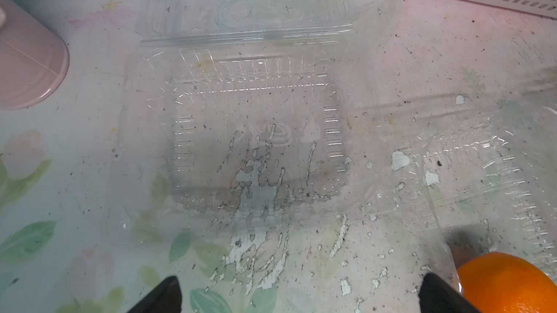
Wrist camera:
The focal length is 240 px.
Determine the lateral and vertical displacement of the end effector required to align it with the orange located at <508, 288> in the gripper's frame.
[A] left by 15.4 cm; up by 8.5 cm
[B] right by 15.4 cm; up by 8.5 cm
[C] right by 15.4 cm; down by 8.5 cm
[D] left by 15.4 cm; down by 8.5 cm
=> [C]
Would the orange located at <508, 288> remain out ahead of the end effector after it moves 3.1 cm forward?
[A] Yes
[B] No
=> [A]
